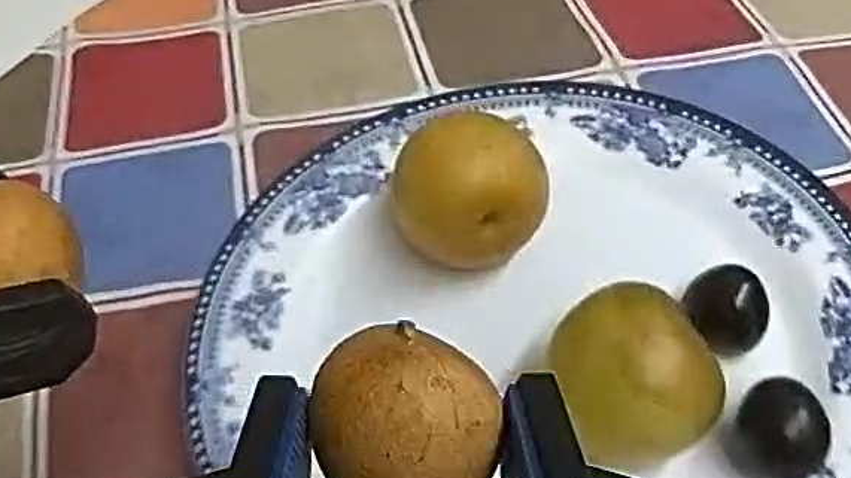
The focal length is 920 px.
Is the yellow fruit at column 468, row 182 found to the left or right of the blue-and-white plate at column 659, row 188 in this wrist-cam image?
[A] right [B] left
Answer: [B] left
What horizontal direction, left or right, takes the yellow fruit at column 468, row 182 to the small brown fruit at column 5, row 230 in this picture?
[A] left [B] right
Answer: [A] left
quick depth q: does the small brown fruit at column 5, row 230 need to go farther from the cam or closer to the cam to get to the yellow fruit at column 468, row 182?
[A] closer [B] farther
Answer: [B] farther
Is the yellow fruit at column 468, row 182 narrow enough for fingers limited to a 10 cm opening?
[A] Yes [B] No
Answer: [A] Yes
